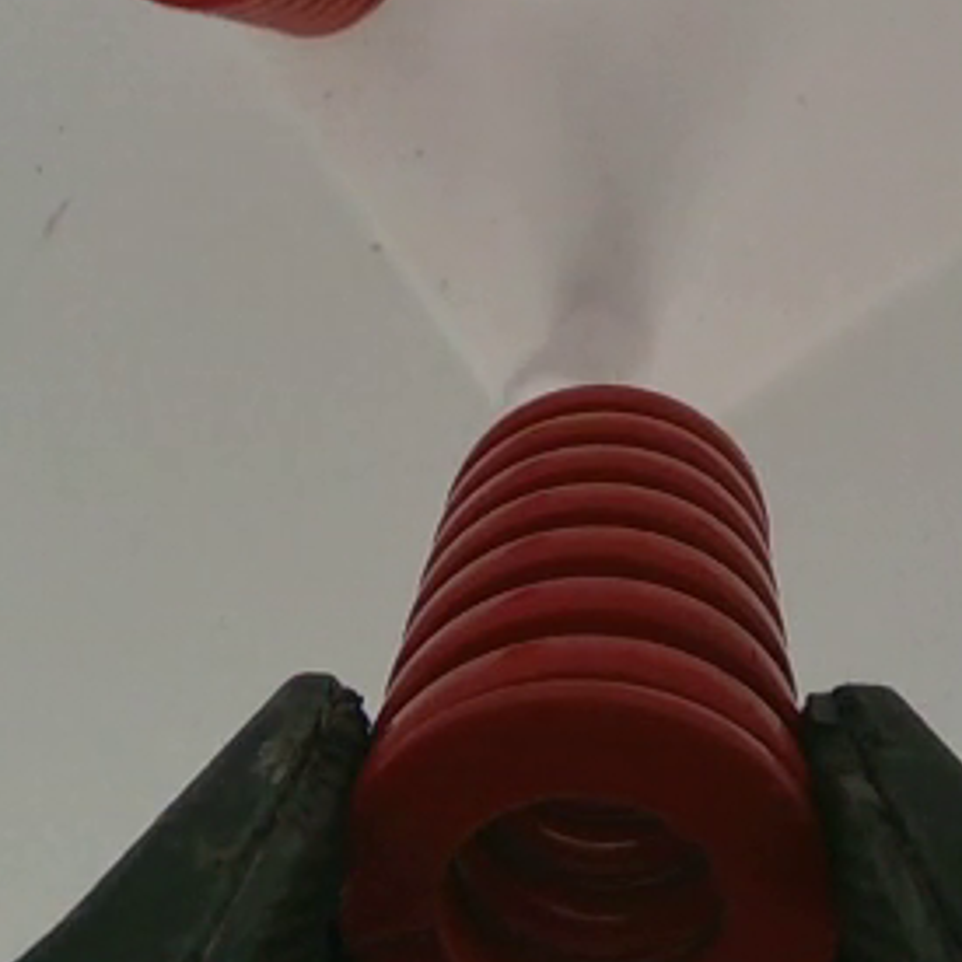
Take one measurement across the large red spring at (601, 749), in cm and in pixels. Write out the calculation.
True size ≈ 2.5 cm
Edges: (357, 791), (795, 716)
Apparent size = √((795 - 357)² + (791 - 716)²) = 444 px
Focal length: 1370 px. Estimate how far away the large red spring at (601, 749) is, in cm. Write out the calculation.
Distance from the camera = focal length × true size / apparent size = 1370 × 2.5 / 444 = 7.7 cm
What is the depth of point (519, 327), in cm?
22.6
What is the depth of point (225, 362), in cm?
24.5
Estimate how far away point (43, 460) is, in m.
0.250
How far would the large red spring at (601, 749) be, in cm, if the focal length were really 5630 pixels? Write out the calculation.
Distance from the camera = focal length × true size / apparent size = 5630 × 2.5 / 444 = 31.7 cm
